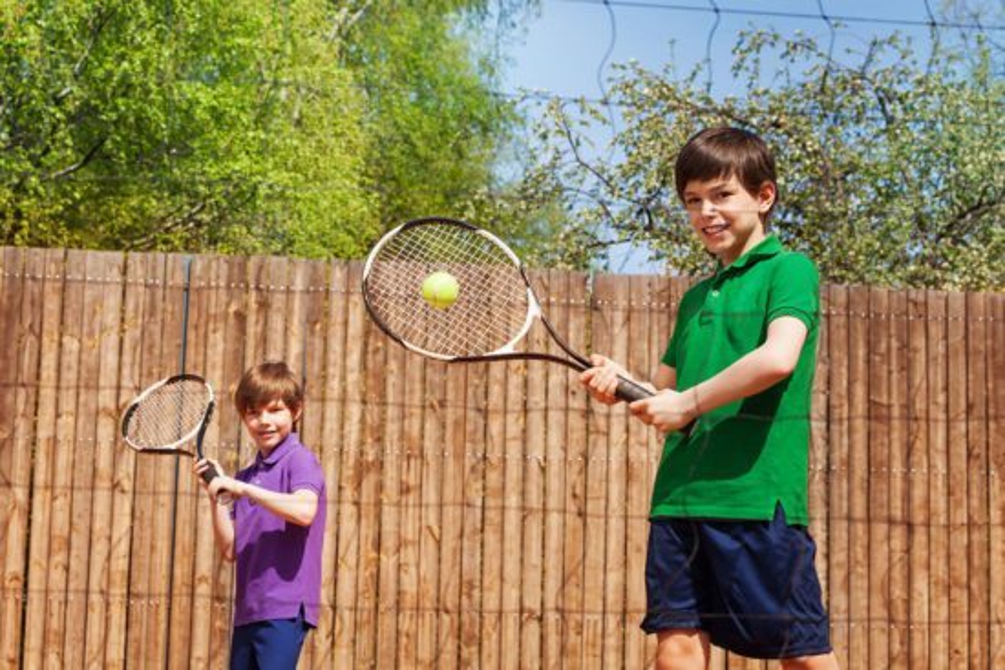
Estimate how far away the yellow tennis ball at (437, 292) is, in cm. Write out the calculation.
Endpoints: (421, 289), (460, 289)
Physical size ~ 12.0 cm
Size in pixels = 460 - 421 = 39 px
Focal length ~ 1490 px
Depth = focal length * physical size / size in pixels = 1490 * 12.0 / 39 = 458.5 cm
